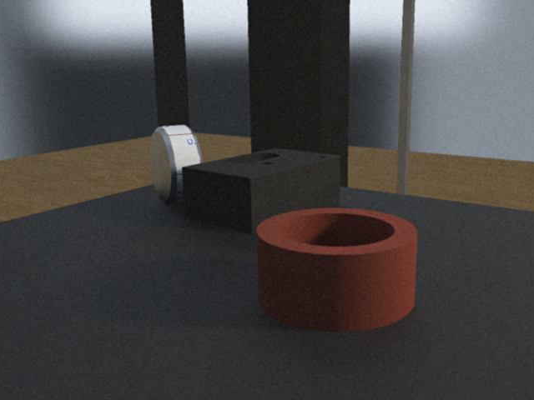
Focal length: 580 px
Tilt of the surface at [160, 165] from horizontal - 90 deg
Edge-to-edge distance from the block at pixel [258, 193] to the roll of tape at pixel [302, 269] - 4 inches
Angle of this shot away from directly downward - 76 deg
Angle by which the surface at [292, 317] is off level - 90 deg
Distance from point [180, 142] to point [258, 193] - 5 inches
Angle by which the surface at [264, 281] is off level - 90 deg
